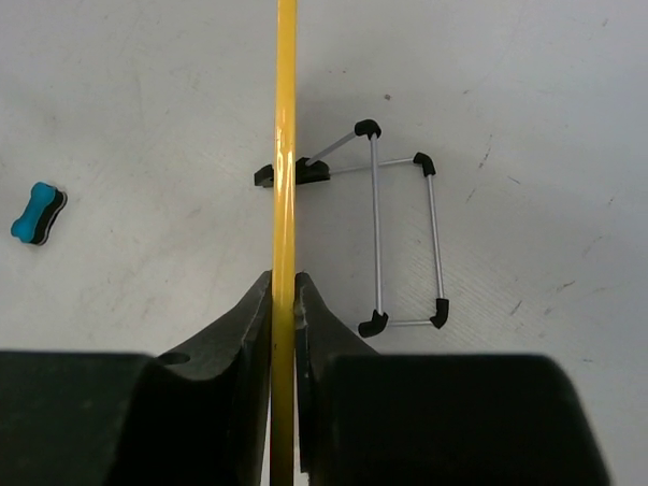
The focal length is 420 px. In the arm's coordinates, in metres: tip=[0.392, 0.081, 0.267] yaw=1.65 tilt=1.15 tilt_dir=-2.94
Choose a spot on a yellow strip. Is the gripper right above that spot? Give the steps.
Yellow strip: at (284, 185)
Going straight down, the gripper lands at: (368, 318)
Gap right in the image ≈ 0.009 m, ignoring height (the point only appears left of the landing spot because of the viewpoint)
Gap up in the image ≈ 0.023 m
Image right, in the arm's axes = (cos(yaw), sin(yaw)) = (cos(1.65), sin(1.65)) = (-0.079, 0.997)
Image up, in the arm's axes = (-sin(yaw), cos(yaw)) = (-0.997, -0.079)
Move = gap right × image right + gap up × image up = 0.009 × (-0.079, 0.997) + 0.023 × (-0.997, -0.079) = (-0.024, 0.007) m
Goal = tip + move = (0.392, 0.081) + (-0.024, 0.007) = (0.368, 0.088) m
Length of the move = √((-0.024)² + 0.007²) = 0.025 m
Lined up (within 0.02 m)? 0.025 ≥ 0.02, so no
